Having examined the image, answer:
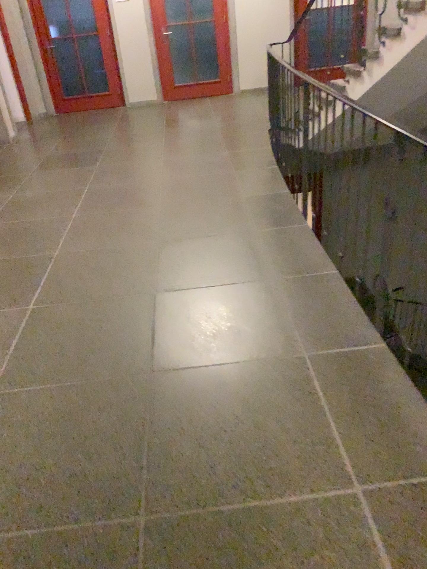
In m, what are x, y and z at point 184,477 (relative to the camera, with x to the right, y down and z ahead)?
(-0.09, 0.67, 1.60)

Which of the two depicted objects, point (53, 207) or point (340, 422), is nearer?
point (340, 422)

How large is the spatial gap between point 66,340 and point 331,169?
5.64 feet

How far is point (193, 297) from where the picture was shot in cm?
257

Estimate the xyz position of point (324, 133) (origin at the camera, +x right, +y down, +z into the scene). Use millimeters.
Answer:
(641, -828, 2699)

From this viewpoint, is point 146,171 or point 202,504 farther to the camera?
point 146,171

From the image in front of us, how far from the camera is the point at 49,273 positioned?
2.98 metres

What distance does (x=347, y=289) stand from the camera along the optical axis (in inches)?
98.1

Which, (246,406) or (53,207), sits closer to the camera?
(246,406)

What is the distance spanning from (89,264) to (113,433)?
1.46 meters

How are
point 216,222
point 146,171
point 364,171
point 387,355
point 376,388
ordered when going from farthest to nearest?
point 146,171
point 216,222
point 364,171
point 387,355
point 376,388

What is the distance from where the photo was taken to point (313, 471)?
61.7 inches

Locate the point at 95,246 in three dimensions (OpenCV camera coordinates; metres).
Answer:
(-0.80, -0.22, 3.25)

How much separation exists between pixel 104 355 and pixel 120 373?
0.17m

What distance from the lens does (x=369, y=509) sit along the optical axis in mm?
1434

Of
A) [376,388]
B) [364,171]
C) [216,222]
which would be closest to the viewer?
[376,388]

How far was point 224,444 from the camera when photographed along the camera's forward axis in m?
1.70

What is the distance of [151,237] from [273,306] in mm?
1221

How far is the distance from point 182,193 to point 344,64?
1.77 metres

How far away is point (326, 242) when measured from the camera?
2.88 metres

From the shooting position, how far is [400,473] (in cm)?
153

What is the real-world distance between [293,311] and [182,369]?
0.66 m

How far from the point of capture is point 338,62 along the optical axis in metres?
4.10
